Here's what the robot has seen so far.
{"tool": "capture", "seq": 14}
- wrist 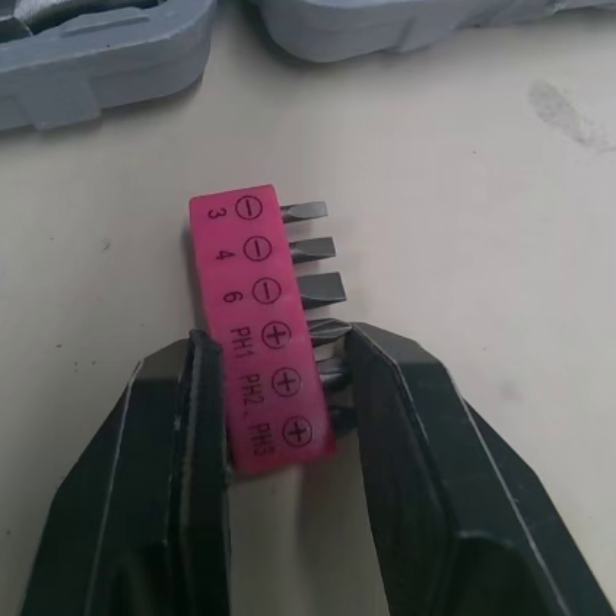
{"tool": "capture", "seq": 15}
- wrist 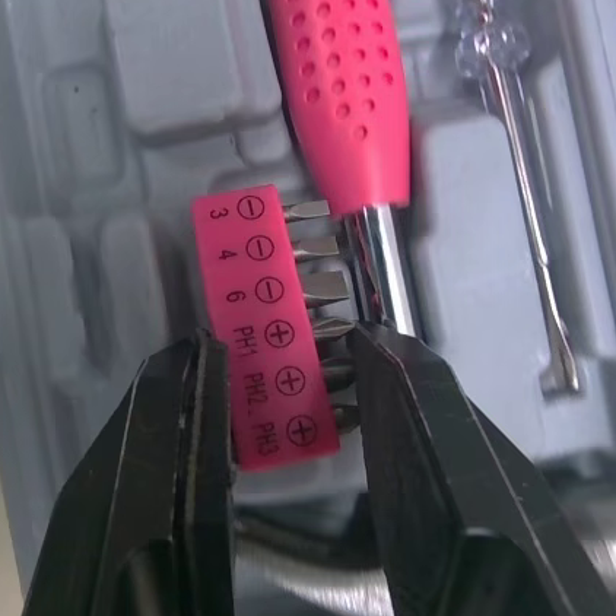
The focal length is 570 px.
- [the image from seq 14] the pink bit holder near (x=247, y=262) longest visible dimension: 4.6 centimetres.
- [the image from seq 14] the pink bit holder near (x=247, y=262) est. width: 1.5 centimetres.
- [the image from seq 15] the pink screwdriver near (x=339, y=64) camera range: 10.0 centimetres.
